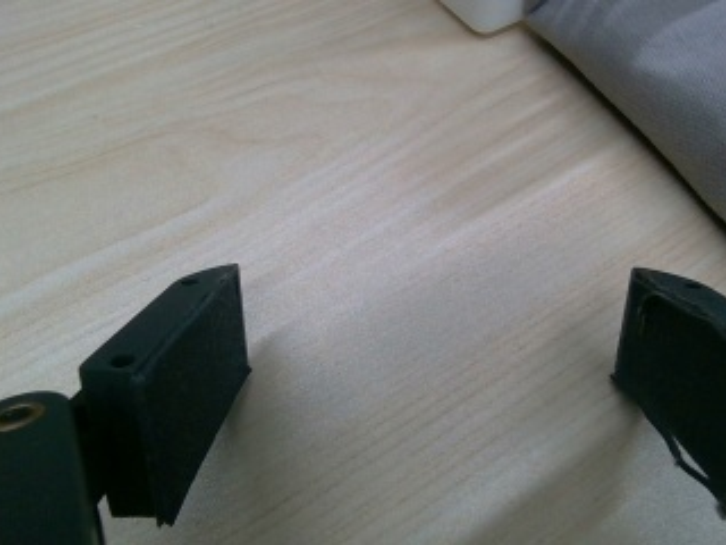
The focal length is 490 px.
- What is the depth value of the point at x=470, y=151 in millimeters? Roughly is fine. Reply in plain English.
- Roughly 130 mm.
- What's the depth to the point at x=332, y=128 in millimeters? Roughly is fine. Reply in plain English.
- Around 136 mm.
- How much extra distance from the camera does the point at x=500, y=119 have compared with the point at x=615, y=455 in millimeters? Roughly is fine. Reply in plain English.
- About 42 mm further away.
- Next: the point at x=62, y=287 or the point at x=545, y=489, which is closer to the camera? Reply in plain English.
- Looks like the point at x=545, y=489.
